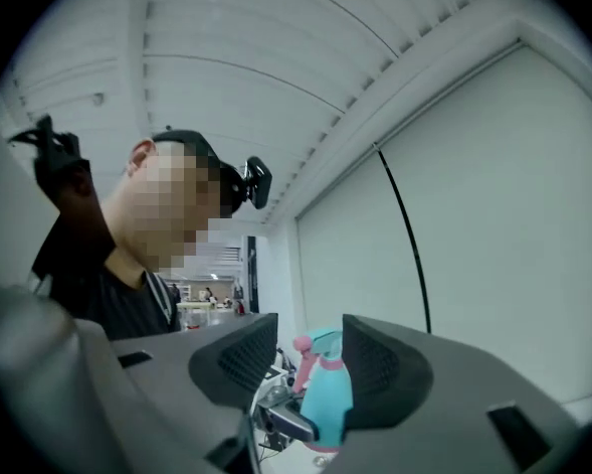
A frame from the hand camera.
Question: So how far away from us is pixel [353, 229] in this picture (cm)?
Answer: 148.0 centimeters

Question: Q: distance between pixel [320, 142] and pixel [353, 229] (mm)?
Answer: 1080 millimeters

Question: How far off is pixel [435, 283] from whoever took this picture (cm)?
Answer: 74.1 centimeters

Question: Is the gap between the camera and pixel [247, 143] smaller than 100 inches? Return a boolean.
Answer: true

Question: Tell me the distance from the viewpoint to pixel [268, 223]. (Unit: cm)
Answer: 333.5 centimeters

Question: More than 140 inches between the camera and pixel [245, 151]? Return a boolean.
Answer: false

